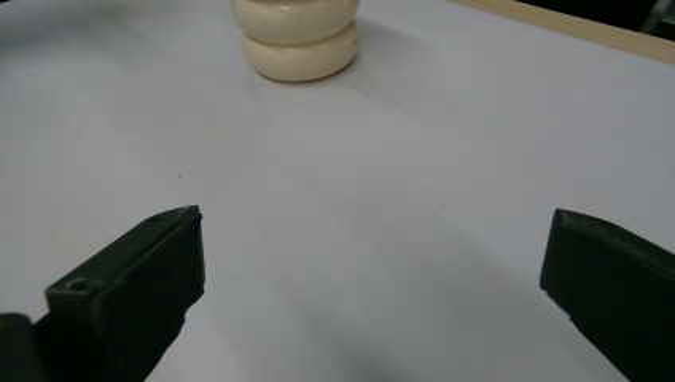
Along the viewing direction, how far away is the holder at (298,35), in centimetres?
25.4cm from the camera.
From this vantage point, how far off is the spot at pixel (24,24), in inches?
Looks like 16.1in.
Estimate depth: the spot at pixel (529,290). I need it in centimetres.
The spot at pixel (529,290) sits about 16.3cm away.
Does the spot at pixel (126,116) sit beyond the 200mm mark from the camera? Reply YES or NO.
YES
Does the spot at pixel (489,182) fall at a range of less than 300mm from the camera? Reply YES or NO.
YES
